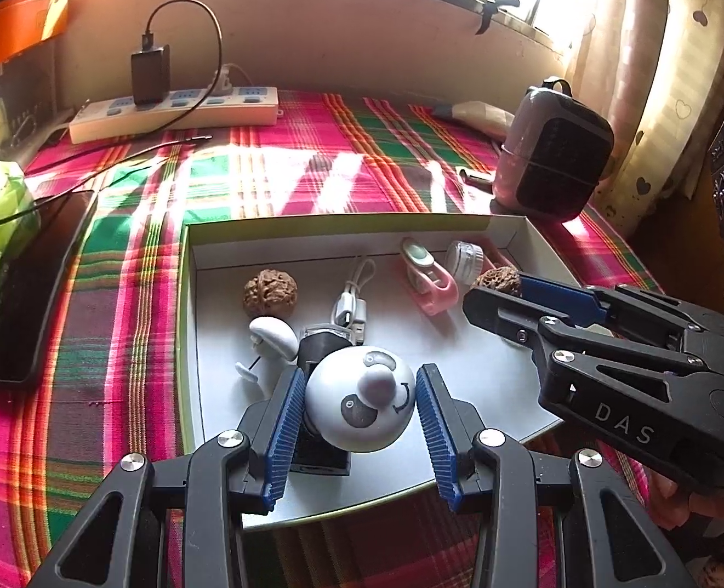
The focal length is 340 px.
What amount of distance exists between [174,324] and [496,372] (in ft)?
0.601

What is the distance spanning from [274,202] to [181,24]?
0.375 metres

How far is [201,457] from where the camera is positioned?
6.8 cm

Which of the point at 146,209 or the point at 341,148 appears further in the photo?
the point at 341,148

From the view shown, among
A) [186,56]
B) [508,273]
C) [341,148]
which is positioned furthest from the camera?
[186,56]

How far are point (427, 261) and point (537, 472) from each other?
0.144 m

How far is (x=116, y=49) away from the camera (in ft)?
0.962

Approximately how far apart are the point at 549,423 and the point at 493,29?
2.006ft

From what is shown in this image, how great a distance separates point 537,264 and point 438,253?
8.2 centimetres

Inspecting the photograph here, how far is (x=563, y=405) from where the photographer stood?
0.086 m

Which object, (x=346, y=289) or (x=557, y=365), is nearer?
(x=557, y=365)

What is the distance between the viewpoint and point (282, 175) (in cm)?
26.4

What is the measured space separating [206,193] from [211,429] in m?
0.178

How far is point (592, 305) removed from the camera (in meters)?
0.138

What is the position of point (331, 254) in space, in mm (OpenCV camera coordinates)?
(-19, -24, 208)

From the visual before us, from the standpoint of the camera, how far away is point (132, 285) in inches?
6.57

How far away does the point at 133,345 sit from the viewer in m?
0.145

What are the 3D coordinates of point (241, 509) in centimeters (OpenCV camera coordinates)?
(-2.8, 5.1, 6.4)

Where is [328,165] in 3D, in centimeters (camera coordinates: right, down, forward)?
(-3.0, -11.4, 28.5)

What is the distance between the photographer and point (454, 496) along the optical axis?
65mm

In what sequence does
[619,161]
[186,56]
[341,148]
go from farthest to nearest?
[619,161]
[186,56]
[341,148]

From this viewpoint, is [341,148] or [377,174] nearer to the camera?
[377,174]

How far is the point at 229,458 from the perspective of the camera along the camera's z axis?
0.229 feet
